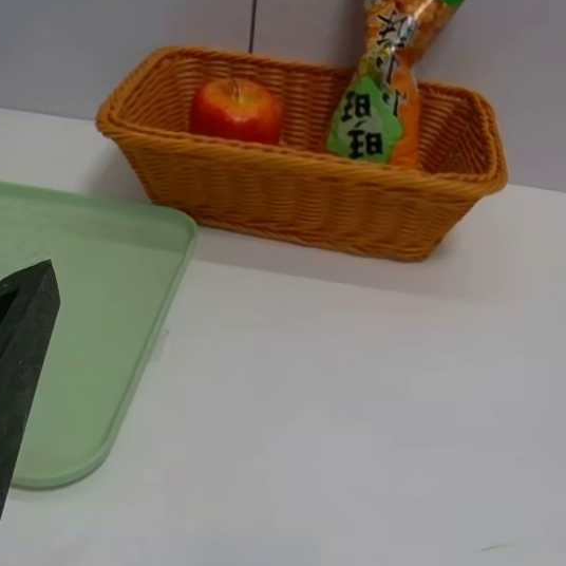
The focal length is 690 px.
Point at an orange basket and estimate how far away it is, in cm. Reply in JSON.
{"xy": [288, 193], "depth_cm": 49.2}
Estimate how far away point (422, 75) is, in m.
0.60
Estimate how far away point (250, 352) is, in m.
0.43
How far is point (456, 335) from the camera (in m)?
0.47
